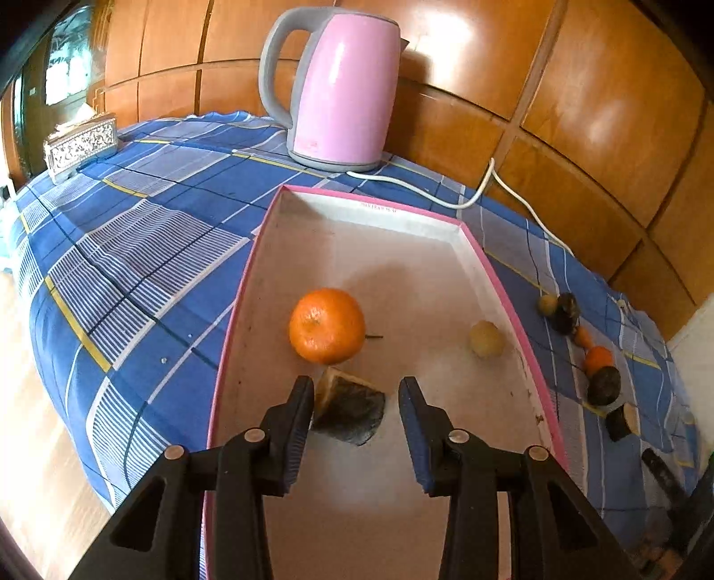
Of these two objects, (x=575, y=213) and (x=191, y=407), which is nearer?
(x=191, y=407)

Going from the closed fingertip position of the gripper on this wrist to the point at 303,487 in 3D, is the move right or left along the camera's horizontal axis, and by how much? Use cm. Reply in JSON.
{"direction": "left", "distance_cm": 2.4}

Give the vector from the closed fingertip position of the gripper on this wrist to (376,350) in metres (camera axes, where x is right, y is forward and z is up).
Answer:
(0.014, 0.039, 0.010)

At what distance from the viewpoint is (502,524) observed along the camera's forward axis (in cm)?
10.7

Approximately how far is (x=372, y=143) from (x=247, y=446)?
0.382 m

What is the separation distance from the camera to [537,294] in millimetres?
285

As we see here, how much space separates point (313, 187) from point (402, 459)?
0.958 ft

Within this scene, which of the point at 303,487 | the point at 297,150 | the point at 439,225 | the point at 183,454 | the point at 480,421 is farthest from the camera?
the point at 297,150

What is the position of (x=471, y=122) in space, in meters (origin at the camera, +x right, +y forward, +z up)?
(0.212, 0.375, 0.341)

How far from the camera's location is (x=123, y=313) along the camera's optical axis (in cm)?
14.0

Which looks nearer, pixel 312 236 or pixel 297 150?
pixel 312 236

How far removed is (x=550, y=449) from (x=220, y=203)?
35.3 cm

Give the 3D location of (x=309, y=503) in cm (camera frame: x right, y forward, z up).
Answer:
(-2.1, 10.4, -9.0)

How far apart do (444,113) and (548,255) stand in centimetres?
31.1

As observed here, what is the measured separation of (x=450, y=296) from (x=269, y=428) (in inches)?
7.26

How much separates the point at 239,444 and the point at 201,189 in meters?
0.301

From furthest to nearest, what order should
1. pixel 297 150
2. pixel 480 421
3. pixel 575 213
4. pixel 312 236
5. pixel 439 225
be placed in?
1. pixel 575 213
2. pixel 297 150
3. pixel 439 225
4. pixel 312 236
5. pixel 480 421

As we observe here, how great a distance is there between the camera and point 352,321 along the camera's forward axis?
137mm

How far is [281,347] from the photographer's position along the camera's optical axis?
6.14 inches

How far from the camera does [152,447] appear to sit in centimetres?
10.0

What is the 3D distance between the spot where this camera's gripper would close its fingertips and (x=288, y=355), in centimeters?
4.5

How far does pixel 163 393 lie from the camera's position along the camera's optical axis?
0.389 ft

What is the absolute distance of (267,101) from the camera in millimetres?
269

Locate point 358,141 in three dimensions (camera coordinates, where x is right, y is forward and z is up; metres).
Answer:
(0.005, 0.317, 0.226)

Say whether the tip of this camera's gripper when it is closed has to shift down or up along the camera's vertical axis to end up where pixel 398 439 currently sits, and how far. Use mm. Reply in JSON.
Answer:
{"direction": "down", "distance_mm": 35}

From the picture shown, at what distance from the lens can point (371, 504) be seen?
10.9cm

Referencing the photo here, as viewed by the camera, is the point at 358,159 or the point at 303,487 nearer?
the point at 303,487
